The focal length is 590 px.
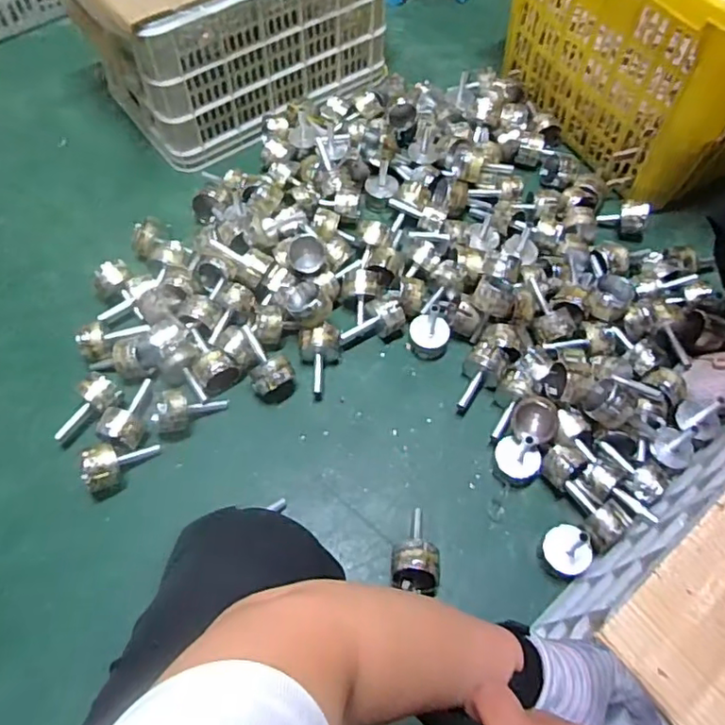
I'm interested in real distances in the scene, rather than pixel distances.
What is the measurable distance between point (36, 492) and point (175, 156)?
682mm

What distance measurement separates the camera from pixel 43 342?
0.96m

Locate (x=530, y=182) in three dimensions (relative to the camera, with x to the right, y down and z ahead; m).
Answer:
(0.356, -0.383, 1.243)

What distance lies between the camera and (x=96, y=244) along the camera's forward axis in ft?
3.52

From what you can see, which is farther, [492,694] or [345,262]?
[345,262]

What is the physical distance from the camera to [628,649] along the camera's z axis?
19.62 inches

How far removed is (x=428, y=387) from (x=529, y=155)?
584 mm

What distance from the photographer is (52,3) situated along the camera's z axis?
4.577 feet

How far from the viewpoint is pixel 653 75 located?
3.269 feet

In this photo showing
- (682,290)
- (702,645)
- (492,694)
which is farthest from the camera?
(682,290)

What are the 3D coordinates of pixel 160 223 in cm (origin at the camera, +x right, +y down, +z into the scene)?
(-38.2, -26.5, 110.4)

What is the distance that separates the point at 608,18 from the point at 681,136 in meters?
0.24

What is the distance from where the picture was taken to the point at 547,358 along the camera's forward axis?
915mm

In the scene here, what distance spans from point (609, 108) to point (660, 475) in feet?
2.33

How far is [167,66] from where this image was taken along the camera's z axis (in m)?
1.01

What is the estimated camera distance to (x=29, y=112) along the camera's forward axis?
4.227 ft

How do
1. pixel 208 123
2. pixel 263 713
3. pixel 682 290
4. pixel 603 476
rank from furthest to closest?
pixel 208 123
pixel 682 290
pixel 603 476
pixel 263 713

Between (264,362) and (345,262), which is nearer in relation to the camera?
(264,362)

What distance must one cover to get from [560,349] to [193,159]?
804mm

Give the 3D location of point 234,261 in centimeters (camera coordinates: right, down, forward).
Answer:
(-21.7, -17.3, 99.2)

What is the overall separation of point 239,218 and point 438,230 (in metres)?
0.36

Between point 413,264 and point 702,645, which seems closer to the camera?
point 702,645

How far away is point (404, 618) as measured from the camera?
34.2cm
